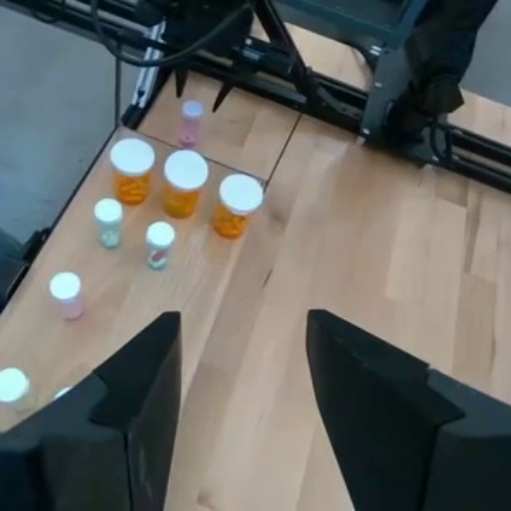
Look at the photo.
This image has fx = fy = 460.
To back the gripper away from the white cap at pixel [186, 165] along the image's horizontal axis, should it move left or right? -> Right
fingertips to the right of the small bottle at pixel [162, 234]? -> Yes
